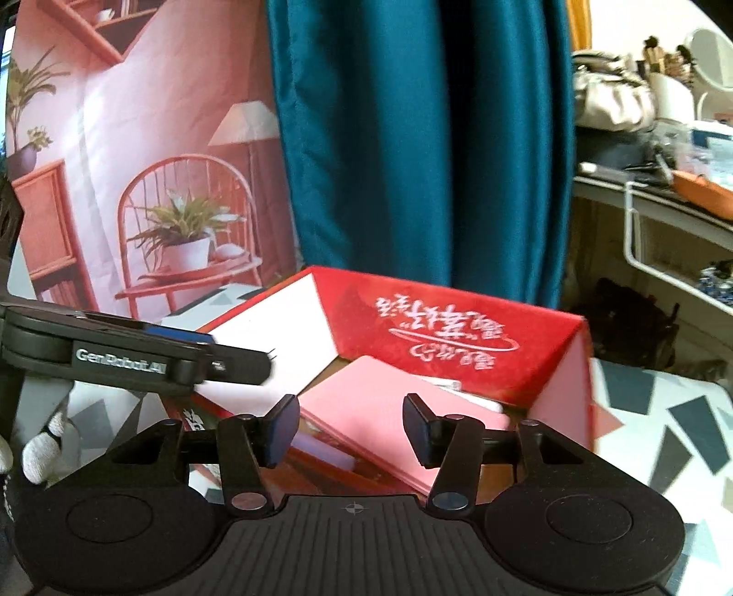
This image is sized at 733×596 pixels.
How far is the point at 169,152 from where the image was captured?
75.1 centimetres

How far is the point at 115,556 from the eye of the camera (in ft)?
0.115

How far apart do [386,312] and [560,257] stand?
0.309 meters

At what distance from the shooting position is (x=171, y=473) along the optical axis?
2.37 inches

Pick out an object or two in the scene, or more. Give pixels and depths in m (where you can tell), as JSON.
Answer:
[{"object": "pink case", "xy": [393, 412]}, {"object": "pink printed backdrop", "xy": [137, 160], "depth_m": 0.716}]

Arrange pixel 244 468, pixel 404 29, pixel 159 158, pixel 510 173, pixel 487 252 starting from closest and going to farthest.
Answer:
pixel 244 468 → pixel 404 29 → pixel 510 173 → pixel 487 252 → pixel 159 158

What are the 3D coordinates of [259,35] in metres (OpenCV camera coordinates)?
(-0.261, -0.818, 0.701)

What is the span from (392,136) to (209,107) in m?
0.677

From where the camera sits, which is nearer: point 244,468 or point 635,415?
point 244,468

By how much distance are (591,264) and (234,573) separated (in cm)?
99.1

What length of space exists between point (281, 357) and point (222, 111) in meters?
0.795

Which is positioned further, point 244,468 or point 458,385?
point 458,385

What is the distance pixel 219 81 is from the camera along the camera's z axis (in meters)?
0.721

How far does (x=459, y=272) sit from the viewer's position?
48.4 centimetres

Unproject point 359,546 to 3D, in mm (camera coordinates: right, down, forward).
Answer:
(1, 36, 46)

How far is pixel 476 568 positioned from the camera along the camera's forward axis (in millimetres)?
38

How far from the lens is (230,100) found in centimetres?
76.3

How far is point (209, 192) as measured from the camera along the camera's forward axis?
0.852 m
